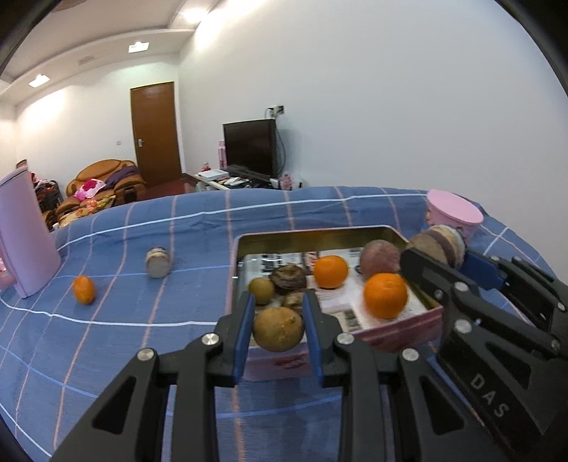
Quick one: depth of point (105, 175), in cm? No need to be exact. It's about 259 cm away.
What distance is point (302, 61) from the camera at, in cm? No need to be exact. The depth is 109 cm.
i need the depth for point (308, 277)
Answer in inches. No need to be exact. Close to 10 in.
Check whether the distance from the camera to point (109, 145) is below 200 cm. no
